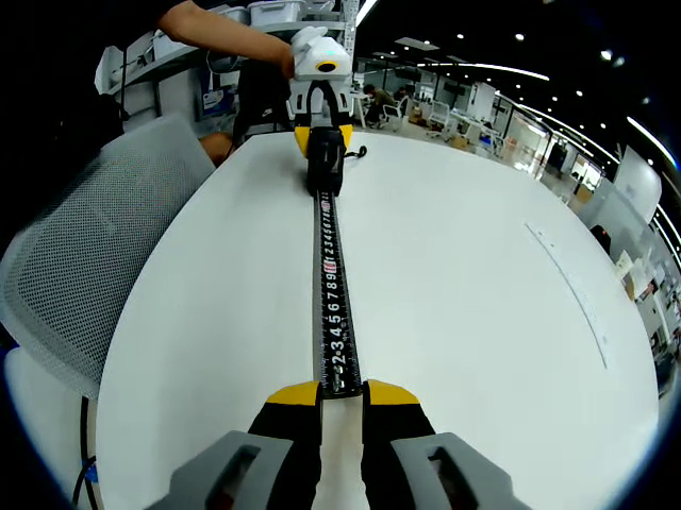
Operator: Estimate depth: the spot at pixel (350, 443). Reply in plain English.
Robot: Around 102 mm.
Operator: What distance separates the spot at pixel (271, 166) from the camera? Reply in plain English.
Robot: It's roughly 352 mm from the lens.
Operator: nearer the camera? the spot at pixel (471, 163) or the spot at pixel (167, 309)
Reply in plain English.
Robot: The spot at pixel (167, 309) is closer to the camera.
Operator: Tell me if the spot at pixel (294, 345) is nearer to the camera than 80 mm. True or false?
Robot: False
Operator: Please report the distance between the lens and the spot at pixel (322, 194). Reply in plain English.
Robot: Estimated at 266 mm.
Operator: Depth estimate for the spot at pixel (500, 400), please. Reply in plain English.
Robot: Depth: 120 mm.
